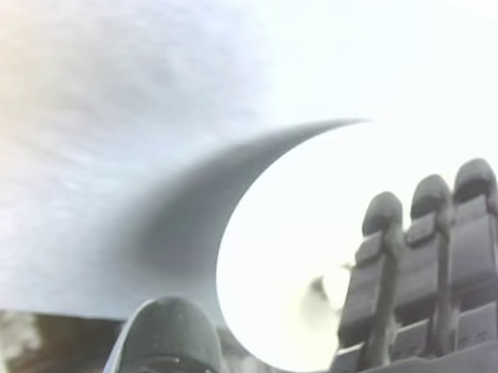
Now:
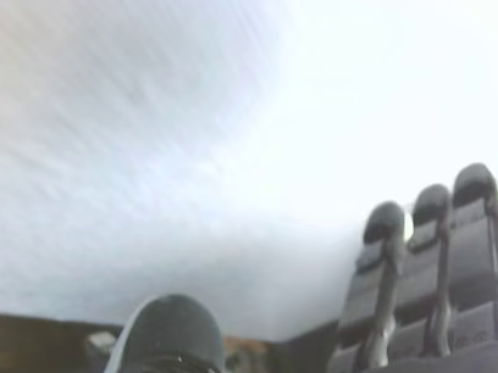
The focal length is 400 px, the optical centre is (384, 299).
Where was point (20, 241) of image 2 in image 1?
[41, 239]
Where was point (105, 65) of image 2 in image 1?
[122, 40]
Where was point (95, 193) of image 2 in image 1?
[118, 187]
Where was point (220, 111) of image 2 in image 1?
[252, 95]
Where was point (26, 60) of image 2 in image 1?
[31, 34]
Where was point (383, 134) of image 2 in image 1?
[430, 120]
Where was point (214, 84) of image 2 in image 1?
[245, 63]
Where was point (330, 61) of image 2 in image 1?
[377, 34]
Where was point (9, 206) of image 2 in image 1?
[26, 202]
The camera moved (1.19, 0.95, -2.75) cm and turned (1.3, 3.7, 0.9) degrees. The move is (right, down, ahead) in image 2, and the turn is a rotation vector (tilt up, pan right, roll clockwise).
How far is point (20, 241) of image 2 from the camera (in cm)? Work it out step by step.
Same point in image 1: (41, 239)
Lens distortion: too large to triangulate
Depth ≈ 25.0 cm
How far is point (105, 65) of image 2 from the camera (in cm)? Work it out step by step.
Same point in image 1: (122, 40)
Lens distortion: small
With the camera's turn undone = (122, 40) rotated by (-1.3, -3.7, -0.9) degrees = (83, 46)
Shift in x = 83 - 105 = -22 px
Pixels from centre = 83 - 384 = -301 px
Depth = (focal length · move right - pixels from centre · move ahead) / shift = (400 · 1.19 - (-301) · (-2.75)) / (-22) = (476 - 827.75) / (-22) = -351.75 / (-22) = 16.0 cm
